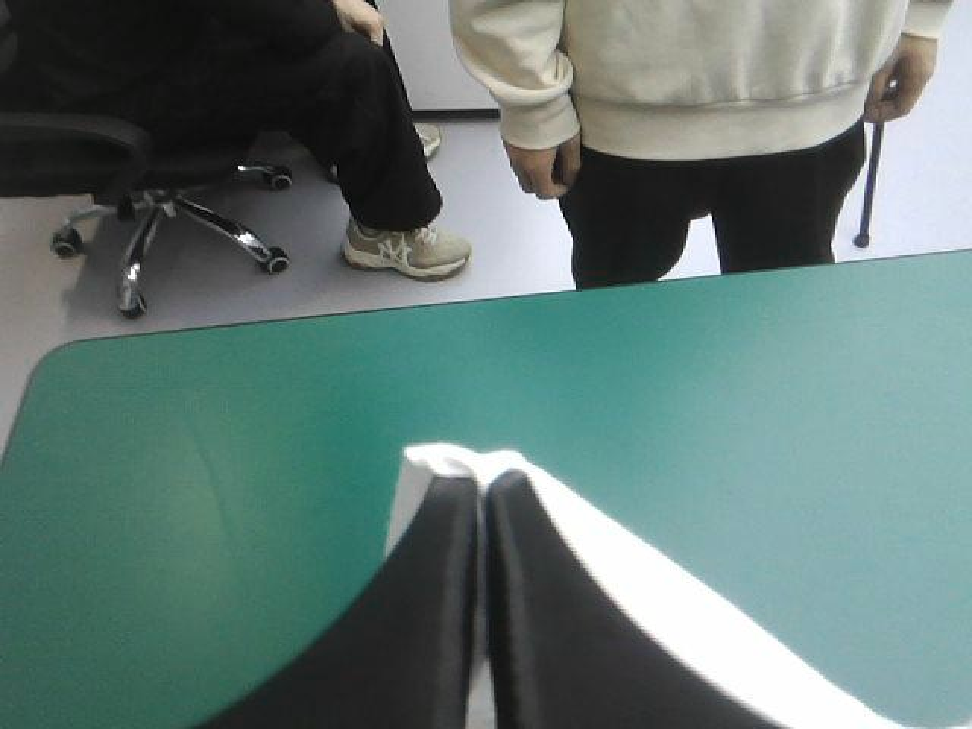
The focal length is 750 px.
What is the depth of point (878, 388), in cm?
52.9
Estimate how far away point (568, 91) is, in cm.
76.4
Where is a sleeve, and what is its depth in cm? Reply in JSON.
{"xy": [508, 38], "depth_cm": 68.8}
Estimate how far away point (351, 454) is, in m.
0.51
